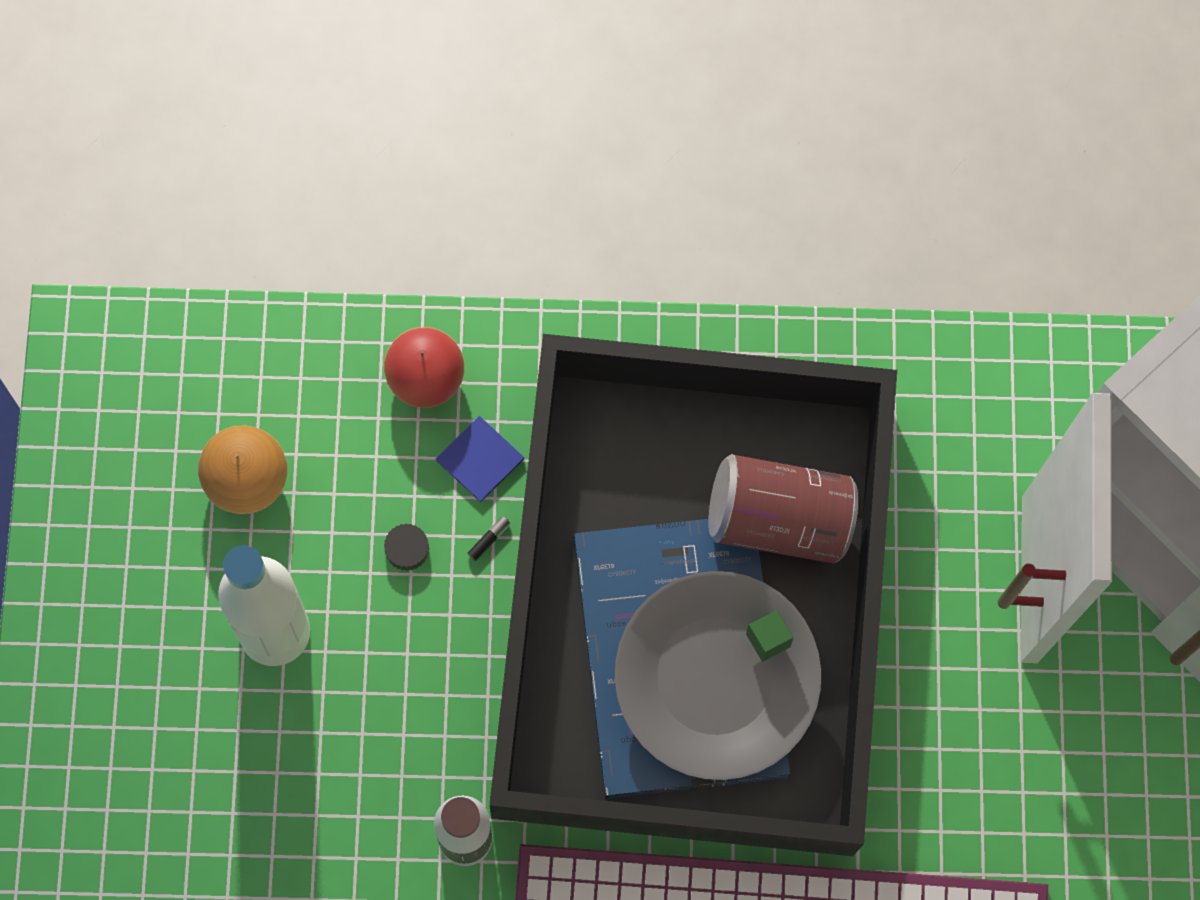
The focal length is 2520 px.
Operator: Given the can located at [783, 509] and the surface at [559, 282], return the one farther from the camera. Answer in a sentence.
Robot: Measured from the camera, the farther of the can located at [783, 509] and the surface at [559, 282] is the surface at [559, 282].
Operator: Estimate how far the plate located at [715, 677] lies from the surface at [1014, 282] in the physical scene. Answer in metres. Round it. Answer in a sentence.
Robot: The 3D distance between the surface at [1014, 282] and the plate located at [715, 677] comes to 1.1 metres.
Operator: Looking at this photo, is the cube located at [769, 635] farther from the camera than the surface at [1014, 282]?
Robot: no
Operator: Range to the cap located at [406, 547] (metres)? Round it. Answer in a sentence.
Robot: The cap located at [406, 547] lies at roughly 2.1 metres from the camera.
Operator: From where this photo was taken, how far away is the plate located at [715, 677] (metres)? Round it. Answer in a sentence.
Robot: The photo places the plate located at [715, 677] at a depth of 2.1 metres.
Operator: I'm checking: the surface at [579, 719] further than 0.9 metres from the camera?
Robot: yes
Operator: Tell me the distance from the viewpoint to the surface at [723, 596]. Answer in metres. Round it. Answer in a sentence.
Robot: In this image, the depth of the surface at [723, 596] is roughly 2.1 metres.
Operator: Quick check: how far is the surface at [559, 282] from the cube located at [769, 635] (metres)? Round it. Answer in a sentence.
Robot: The surface at [559, 282] and the cube located at [769, 635] sit about 1.0 metres from each other.
